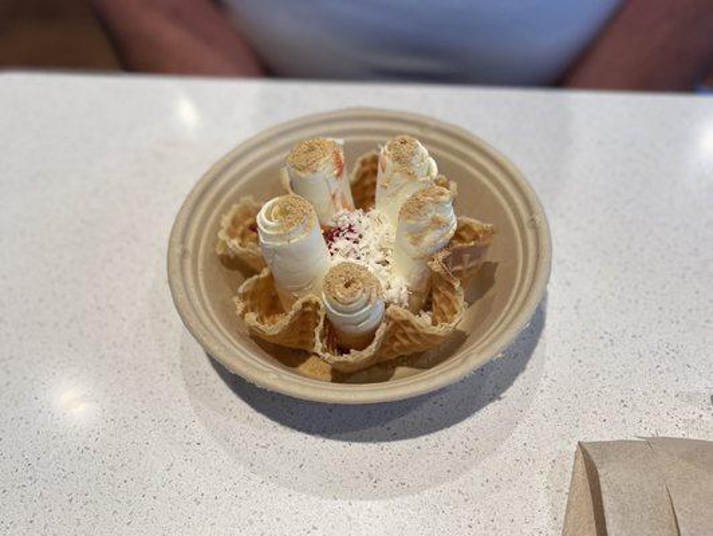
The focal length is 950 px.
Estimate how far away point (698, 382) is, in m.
0.49
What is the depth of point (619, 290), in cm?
52.9
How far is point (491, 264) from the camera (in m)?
0.51
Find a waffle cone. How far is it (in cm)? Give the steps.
Position in the image: (312, 310)
Edge pixels: (235, 299), (473, 275)
Size in pixels = sqrt((473 - 235)^2 + (299 - 275)^2) = 239 px
Actual size ≈ 12.1 cm
Distance = focal length * actual size / size in pixels = 950 * 12.1 / 239 = 48.1 cm
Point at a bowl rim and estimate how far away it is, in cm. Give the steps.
Position in the image: (351, 389)
Edge pixels: (169, 287), (550, 263)
Size in pixels = sqrt((550 - 169)^2 + (287 - 263)^2) = 382 px
Actual size ≈ 18.2 cm
Distance = focal length * actual size / size in pixels = 950 * 18.2 / 382 = 45.3 cm
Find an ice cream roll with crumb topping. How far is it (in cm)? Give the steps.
Position in the image: (422, 239)
Edge pixels: (409, 307), (434, 185)
Size in pixels = sqrt((434 - 409)^2 + (307 - 185)^2) = 125 px
Actual size ≈ 6.2 cm
Distance = focal length * actual size / size in pixels = 950 * 6.2 / 125 = 47.1 cm
